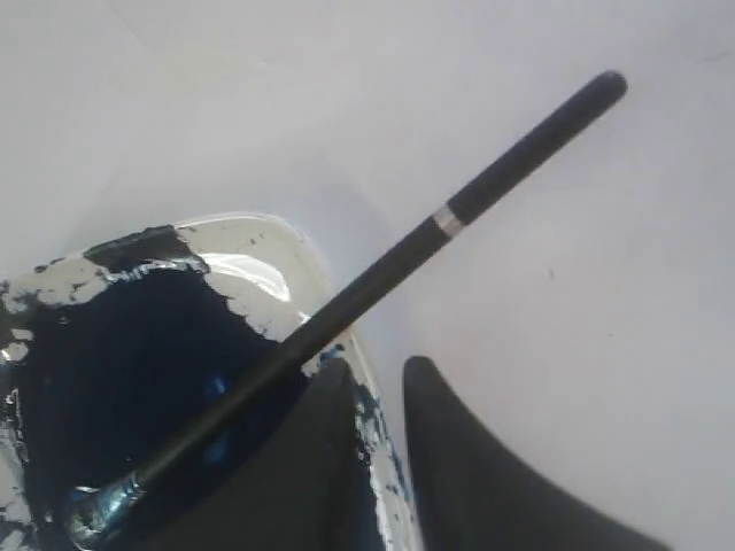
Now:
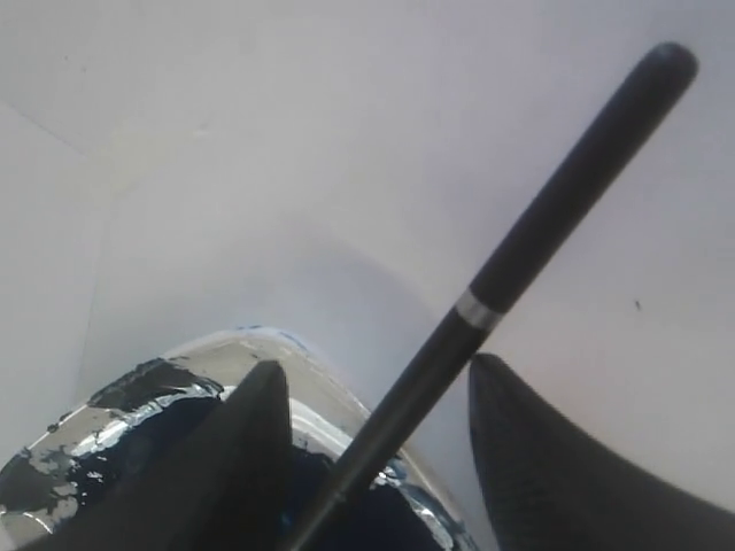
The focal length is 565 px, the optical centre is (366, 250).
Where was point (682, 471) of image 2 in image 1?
[554, 401]
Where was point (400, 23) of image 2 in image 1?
[453, 26]
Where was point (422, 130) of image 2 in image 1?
[444, 107]
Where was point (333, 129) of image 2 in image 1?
[377, 89]
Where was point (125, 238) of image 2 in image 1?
[169, 131]
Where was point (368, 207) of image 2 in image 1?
[384, 154]
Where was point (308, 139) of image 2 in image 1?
[354, 91]
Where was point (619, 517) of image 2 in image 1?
on the gripper
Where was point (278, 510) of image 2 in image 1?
on the gripper
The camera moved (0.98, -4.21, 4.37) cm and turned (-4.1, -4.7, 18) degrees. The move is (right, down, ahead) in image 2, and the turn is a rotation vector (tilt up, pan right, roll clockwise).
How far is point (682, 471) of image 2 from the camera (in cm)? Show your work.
Same point in image 1: (554, 401)
Lens distortion: small
Without the rotation = (554, 401) rotated by (4.1, 4.7, -18) degrees = (636, 290)
Disparity in y = 290 - 471 = -181 px
Pixels from centre = 290 - 250 = 40 px
Depth = (focal length · move down - pixels from centre · move ahead) / disparity = (565 · (-4.21) - 40 · 4.37) / (-181) = (-2378.65 - 174.8) / (-181) = -2553.45 / (-181) = 14.1 cm
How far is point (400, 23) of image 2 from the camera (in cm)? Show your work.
Same point in image 1: (453, 26)
Lens distortion: small
Without the rotation = (453, 26) rotated by (4.1, 4.7, -18) degrees = (420, -49)
Disparity in y = -49 - 23 = -72 px
Pixels from centre = -49 - 250 = -299 px
Depth = (focal length · move down - pixels from centre · move ahead) / disparity = (565 · (-4.21) - (-299) · 4.37) / (-72) = (-2378.65 - (-1306.63)) / (-72) = -1072.02 / (-72) = 14.9 cm
